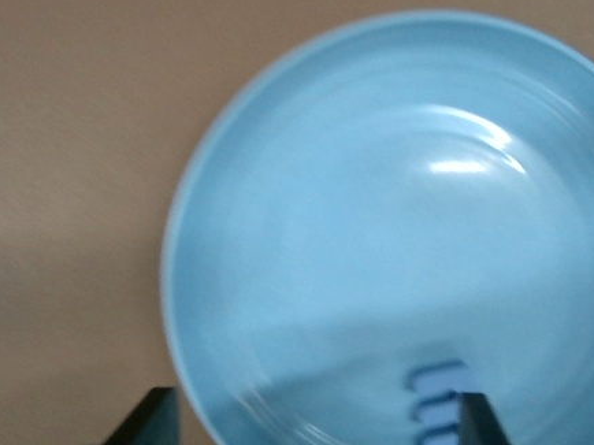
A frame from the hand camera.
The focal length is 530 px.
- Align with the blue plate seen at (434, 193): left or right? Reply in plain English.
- It's right for the blue plate seen at (434, 193).
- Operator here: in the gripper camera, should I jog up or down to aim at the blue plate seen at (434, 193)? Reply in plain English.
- Go up to aim at the blue plate seen at (434, 193).
